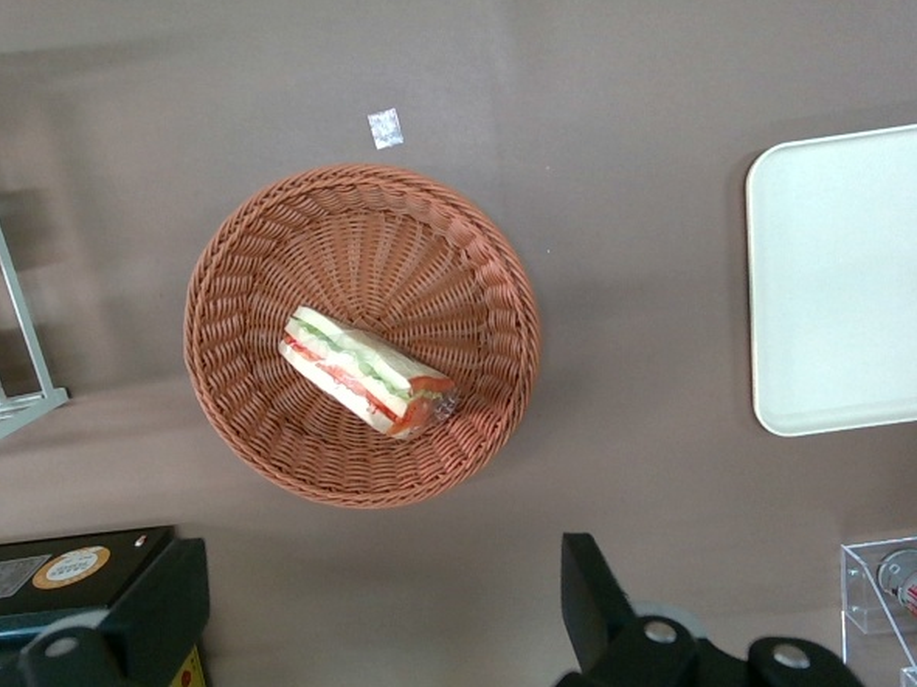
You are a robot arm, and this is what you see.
L/R offset from the fingertips to the sandwich: 0.03m left.
range to the round reddish-brown wicker basket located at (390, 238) from gripper tips: 0.38m.
